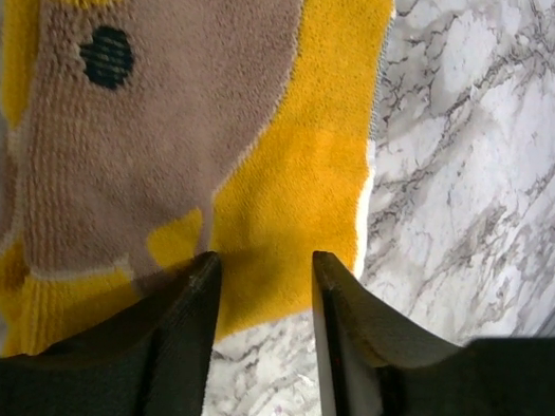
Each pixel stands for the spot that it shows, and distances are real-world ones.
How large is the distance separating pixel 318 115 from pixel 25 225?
0.316 feet

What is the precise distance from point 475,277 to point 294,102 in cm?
26.1

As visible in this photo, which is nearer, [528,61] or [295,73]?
[295,73]

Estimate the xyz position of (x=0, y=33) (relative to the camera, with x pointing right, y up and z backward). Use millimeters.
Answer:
(-61, 39, -102)

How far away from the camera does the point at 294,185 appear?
0.155 m

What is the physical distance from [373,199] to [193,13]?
0.135m

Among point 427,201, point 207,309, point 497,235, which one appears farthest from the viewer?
point 497,235

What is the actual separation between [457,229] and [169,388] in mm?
259

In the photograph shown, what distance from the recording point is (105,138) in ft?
0.327

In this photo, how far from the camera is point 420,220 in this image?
0.261 meters

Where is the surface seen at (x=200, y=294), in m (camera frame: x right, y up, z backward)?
(-0.019, -0.021, -0.113)

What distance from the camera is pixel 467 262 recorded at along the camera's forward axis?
327 millimetres

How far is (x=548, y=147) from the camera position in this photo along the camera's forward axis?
0.404 meters

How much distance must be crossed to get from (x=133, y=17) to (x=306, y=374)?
17.4cm

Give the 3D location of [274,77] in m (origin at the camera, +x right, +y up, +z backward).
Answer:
(-0.001, 0.040, -0.139)

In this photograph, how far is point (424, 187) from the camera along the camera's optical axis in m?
0.255

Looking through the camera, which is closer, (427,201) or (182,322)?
(182,322)

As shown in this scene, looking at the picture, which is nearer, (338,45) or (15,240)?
(15,240)

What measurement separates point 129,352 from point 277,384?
145 mm

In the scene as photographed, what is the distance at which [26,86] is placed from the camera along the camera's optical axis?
3.76 inches

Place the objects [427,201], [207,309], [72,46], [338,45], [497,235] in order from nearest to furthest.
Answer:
[72,46]
[207,309]
[338,45]
[427,201]
[497,235]

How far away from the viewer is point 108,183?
4.08 inches

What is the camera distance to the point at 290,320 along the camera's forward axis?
19.7cm
